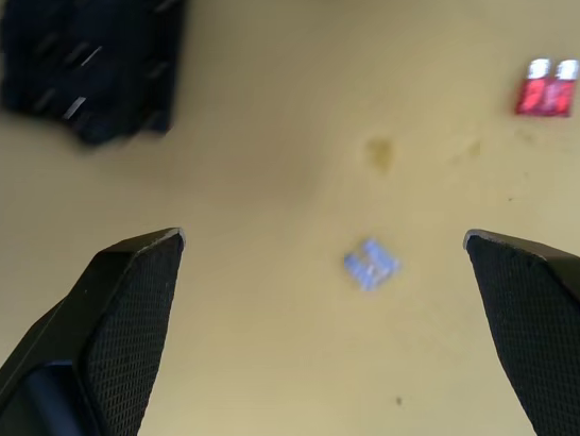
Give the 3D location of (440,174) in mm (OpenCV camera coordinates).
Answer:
(55, -16, 155)

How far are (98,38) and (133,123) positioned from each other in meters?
0.025

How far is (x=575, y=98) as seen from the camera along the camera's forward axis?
147mm

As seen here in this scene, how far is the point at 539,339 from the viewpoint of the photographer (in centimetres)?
7.6

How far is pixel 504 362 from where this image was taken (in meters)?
0.088

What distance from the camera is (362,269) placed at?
0.167 meters

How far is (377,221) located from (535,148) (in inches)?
2.50

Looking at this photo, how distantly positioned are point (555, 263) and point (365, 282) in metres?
0.097

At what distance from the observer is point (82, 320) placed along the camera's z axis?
61 millimetres

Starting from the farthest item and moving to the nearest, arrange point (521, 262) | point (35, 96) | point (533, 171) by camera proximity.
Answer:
point (533, 171), point (35, 96), point (521, 262)

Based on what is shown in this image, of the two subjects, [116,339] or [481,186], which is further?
[481,186]

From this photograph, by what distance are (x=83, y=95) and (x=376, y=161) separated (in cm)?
9.8

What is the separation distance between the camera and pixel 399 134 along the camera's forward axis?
0.146 metres

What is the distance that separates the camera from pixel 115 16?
11.1 centimetres

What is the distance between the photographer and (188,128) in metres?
0.135

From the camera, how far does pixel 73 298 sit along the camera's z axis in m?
0.065

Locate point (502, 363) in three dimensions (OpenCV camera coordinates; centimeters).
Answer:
(4.4, 3.0, 8.9)

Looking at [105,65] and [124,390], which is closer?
[124,390]

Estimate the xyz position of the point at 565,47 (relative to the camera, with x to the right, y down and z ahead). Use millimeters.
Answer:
(91, -56, 137)

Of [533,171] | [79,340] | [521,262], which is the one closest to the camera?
[79,340]

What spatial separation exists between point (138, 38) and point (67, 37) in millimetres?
19

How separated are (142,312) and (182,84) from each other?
8.0 centimetres

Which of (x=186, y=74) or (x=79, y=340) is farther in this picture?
(x=186, y=74)
